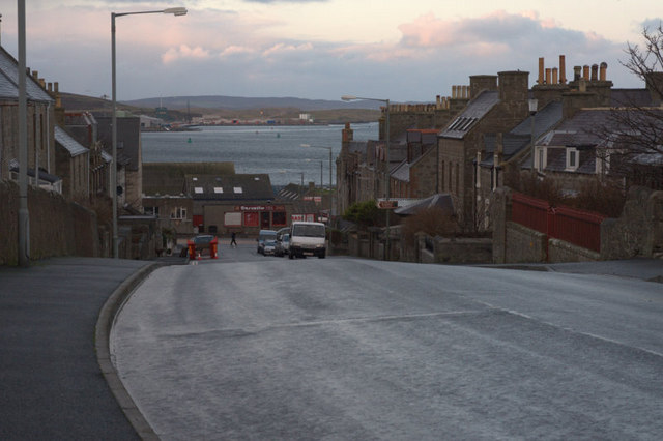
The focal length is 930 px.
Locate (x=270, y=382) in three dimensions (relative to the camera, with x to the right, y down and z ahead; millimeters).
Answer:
(-646, 1729, 9930)

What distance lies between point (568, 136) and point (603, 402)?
1479 inches

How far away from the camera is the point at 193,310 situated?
1546cm

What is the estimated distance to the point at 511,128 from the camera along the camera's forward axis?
61.2 meters

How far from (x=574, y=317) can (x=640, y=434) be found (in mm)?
5884

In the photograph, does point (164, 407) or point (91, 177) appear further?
point (91, 177)

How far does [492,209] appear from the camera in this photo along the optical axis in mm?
38562

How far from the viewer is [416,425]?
8219 mm

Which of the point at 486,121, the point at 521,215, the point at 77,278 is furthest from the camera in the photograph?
the point at 486,121

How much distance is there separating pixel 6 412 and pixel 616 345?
701 cm

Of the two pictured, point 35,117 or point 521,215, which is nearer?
point 521,215

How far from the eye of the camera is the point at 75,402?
8.83m

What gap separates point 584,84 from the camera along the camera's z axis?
4962 cm

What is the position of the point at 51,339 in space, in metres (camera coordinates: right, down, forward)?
(-3.54, 1.50, 11.77)

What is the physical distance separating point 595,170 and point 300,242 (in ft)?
55.7

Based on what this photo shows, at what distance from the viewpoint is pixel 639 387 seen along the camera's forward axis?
9.22 metres

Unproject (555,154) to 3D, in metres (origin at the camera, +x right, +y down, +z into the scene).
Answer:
(11.01, -3.23, 45.72)

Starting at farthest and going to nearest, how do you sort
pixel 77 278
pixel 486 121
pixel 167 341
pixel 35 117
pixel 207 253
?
1. pixel 207 253
2. pixel 486 121
3. pixel 35 117
4. pixel 77 278
5. pixel 167 341

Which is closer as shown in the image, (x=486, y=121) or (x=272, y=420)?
(x=272, y=420)

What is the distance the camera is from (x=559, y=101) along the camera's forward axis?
56156 millimetres

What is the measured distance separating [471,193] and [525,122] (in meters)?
5.64

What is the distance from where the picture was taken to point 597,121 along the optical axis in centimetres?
4488

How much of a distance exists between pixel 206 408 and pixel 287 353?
245 centimetres
